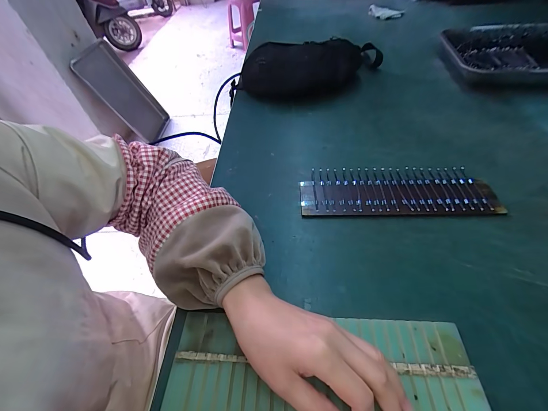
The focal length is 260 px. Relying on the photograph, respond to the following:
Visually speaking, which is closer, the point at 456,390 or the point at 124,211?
the point at 456,390

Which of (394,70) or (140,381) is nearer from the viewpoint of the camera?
(140,381)

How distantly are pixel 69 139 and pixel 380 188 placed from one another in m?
0.369

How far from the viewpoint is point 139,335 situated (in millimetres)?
387

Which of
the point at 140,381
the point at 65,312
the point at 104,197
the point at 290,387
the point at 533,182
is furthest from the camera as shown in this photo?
the point at 533,182

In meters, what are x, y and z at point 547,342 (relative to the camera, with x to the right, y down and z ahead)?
(0.259, 0.129, 0.244)

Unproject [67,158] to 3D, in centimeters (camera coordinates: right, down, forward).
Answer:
(-18.5, -4.2, 23.0)

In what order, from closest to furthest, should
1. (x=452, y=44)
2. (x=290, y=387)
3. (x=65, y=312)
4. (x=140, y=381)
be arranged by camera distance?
(x=290, y=387)
(x=65, y=312)
(x=140, y=381)
(x=452, y=44)

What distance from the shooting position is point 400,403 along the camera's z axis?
0.197 m

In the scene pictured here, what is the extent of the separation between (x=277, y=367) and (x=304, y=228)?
17.5 centimetres

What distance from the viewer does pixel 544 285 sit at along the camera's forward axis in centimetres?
27.5

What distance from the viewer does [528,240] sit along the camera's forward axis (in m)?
0.312

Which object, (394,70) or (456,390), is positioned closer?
(456,390)

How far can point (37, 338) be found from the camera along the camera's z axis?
0.179 metres

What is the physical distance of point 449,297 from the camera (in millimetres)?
273

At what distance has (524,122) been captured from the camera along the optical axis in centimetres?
45.9

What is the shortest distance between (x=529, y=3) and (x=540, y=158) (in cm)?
76.5

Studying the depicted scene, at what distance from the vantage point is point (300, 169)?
41.0 cm

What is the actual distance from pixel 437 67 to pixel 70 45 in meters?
1.686

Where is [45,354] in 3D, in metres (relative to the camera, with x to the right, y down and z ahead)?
(-0.160, 0.105, 0.181)

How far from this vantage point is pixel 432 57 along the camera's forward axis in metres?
0.610

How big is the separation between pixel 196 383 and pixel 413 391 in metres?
0.187

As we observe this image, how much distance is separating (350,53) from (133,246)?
1.181 m
